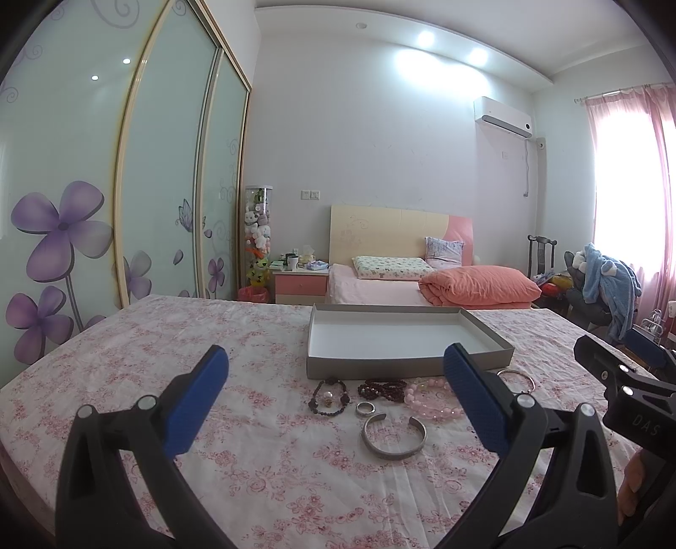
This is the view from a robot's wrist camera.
Query: Need the farther of pixel (494, 414) and pixel (297, 290) from the camera. Answer in JSON.
Result: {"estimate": "pixel (297, 290)"}
Query: How far is pixel (357, 155) from me, looking through this camera in meters? Answer in JSON.
Result: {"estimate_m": 2.30}
Query: For this image, determine the depth of pixel (260, 396). [meters] Answer in JSON.
Result: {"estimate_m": 0.28}
Query: Assess if pixel (488, 259) is at a larger distance from the camera than pixel (358, 142). Answer in JSON.
Result: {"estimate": true}
